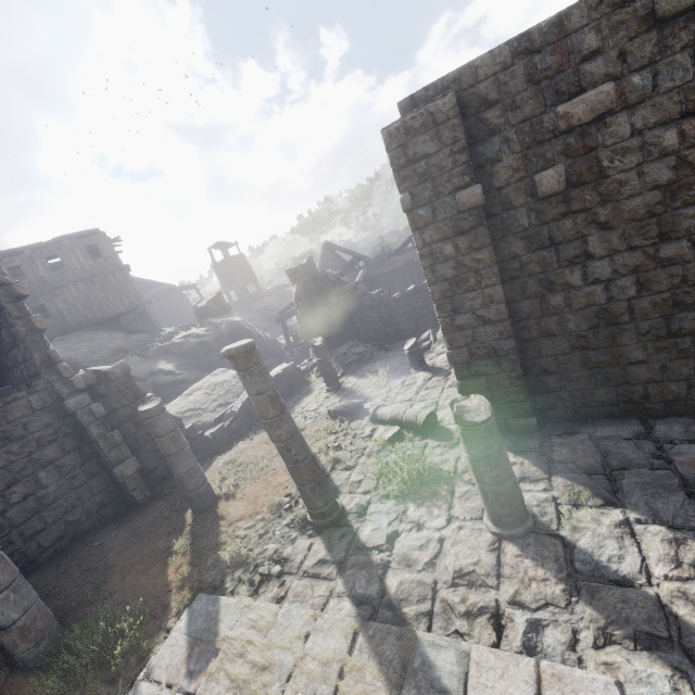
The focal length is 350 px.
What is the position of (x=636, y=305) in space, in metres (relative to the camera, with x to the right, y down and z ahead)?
(4.97, -0.72, 5.96)

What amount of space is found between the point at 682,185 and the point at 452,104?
367 cm

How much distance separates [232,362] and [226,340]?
1725cm

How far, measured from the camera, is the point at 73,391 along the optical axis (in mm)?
8758

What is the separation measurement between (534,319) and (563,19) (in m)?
4.57

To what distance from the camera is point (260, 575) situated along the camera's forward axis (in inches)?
245

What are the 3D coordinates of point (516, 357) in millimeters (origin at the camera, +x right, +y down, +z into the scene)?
(3309, 202, 6809)

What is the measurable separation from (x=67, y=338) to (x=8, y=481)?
1895 centimetres

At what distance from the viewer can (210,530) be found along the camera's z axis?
7652mm

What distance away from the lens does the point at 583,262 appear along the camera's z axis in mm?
6023

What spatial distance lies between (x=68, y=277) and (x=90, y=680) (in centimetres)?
2580

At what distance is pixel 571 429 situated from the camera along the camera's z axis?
6.96 meters

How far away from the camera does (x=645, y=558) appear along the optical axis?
430 cm

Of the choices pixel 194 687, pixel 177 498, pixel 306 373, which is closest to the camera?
pixel 194 687

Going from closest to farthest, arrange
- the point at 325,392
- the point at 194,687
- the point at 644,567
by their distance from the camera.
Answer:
the point at 644,567 → the point at 194,687 → the point at 325,392

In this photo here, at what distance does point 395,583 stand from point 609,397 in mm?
5283

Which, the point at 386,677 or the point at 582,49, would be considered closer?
the point at 386,677

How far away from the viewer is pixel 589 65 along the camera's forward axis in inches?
202

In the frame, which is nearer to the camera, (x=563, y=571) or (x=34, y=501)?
(x=563, y=571)

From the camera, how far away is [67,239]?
77.8ft

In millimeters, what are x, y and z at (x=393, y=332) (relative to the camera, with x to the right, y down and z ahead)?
(2465, -783, 18562)

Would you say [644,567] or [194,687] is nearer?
[644,567]

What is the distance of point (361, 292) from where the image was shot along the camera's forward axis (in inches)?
722
